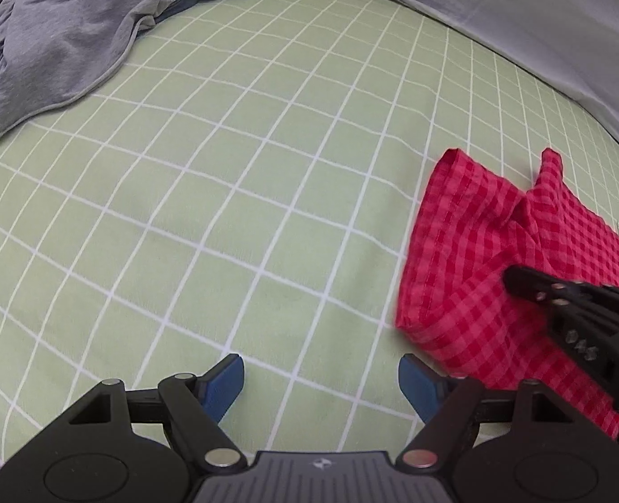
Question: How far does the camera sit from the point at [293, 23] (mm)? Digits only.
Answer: 294

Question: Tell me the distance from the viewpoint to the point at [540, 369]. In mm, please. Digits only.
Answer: 160

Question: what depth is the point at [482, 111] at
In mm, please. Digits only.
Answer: 279

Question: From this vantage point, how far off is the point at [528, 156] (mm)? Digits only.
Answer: 263

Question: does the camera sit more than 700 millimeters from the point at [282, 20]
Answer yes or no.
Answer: no

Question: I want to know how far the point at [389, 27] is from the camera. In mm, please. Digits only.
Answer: 329

